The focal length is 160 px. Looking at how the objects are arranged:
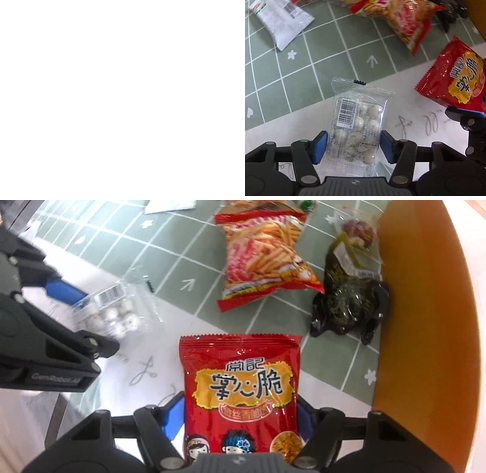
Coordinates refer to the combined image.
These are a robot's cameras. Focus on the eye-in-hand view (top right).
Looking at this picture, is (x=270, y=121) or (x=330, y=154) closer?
(x=330, y=154)

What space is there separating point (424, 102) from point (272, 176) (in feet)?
0.585

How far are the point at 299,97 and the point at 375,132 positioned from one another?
10.8cm

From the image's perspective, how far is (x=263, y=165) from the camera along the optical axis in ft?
0.194

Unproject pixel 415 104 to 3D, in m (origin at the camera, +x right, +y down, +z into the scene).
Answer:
(0.062, 0.008, 0.186)

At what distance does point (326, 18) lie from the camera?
191mm

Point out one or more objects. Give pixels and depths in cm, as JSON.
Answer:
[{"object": "green grid-patterned mat", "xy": [250, 66], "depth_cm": 18.6}]

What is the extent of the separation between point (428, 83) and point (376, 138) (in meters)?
0.087

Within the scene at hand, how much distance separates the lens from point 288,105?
0.184 m

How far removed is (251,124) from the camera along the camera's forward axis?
182 millimetres

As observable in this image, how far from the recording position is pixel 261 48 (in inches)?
7.41

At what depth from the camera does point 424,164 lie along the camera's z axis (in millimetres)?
183

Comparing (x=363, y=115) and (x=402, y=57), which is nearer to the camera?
(x=363, y=115)

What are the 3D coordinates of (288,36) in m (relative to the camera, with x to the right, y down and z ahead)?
(-0.106, -0.085, 0.184)

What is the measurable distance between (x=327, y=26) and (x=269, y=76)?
0.106 metres

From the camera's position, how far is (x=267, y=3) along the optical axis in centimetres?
18.6

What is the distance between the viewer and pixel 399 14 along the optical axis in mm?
144

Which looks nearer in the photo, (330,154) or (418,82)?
(330,154)
